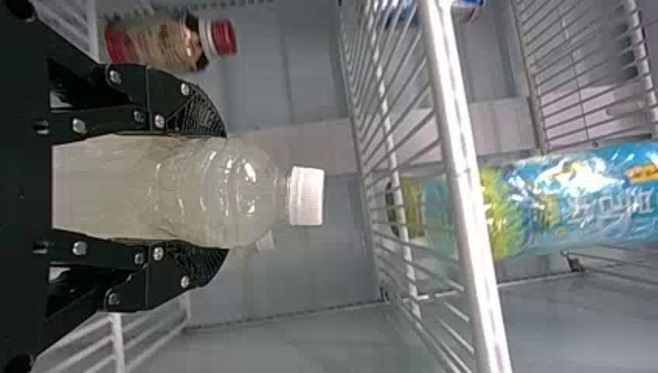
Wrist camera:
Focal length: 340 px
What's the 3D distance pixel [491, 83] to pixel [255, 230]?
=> Roughly 52 centimetres
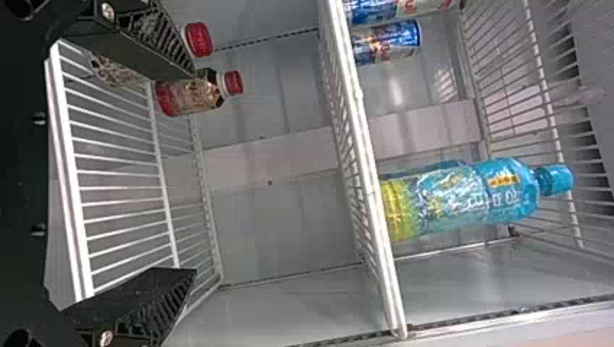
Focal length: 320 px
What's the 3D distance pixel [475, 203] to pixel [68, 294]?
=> Roughly 81 centimetres
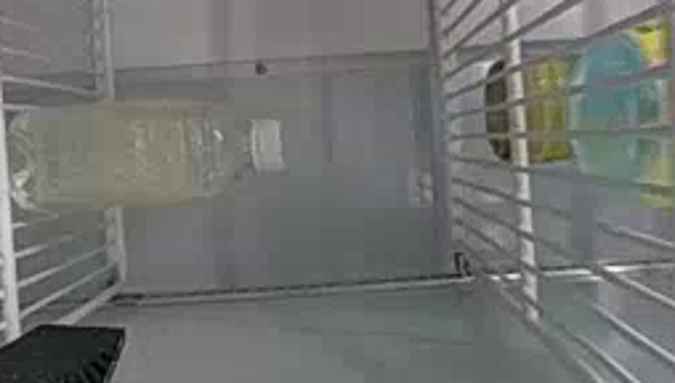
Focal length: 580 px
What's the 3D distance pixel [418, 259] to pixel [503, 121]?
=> Roughly 20 centimetres
